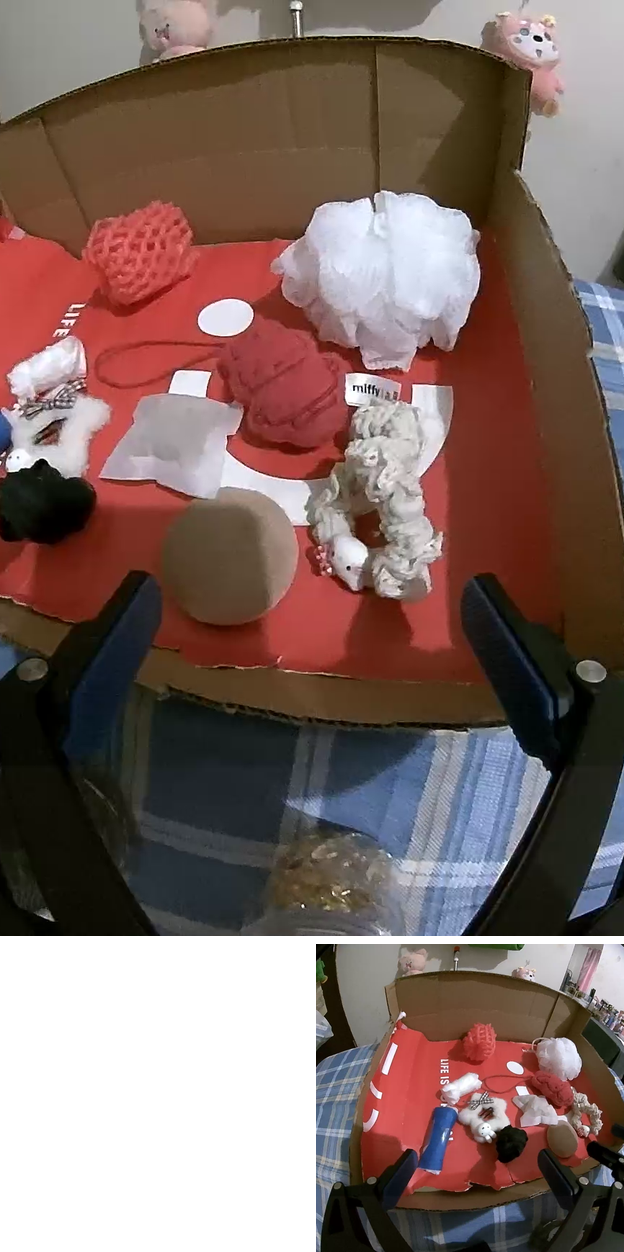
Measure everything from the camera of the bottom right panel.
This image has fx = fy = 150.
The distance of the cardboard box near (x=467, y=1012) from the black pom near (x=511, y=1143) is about 215 mm.
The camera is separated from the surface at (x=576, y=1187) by 51 mm.
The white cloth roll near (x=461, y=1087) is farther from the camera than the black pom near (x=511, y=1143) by 53 mm.
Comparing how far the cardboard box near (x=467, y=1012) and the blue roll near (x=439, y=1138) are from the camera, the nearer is the blue roll.
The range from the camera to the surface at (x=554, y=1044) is 199 mm.
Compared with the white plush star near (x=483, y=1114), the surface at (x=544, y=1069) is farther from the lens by 59 mm.
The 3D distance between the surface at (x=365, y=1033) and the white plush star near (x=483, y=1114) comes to 1396 mm.
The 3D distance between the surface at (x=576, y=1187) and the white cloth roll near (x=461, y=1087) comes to 157 mm.
